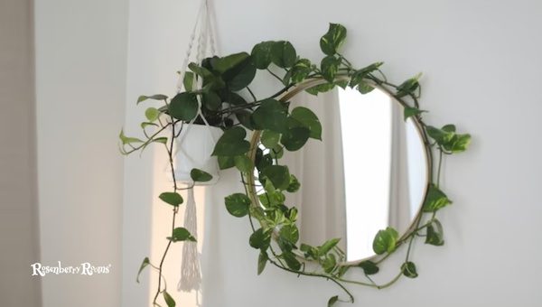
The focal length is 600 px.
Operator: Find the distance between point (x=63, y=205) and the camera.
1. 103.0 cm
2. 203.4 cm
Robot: 2. 203.4 cm
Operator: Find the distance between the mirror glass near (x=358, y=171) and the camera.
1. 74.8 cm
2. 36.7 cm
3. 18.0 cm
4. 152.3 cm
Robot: 4. 152.3 cm
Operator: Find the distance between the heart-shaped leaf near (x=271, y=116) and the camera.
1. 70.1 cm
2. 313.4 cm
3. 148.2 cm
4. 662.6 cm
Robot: 3. 148.2 cm
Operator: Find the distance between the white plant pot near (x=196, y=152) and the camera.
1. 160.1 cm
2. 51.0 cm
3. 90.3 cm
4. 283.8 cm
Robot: 1. 160.1 cm
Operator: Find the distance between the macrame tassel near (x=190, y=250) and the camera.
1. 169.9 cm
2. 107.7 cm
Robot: 1. 169.9 cm
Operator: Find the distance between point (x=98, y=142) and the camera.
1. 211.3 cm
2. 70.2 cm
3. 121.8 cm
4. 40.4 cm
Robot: 1. 211.3 cm
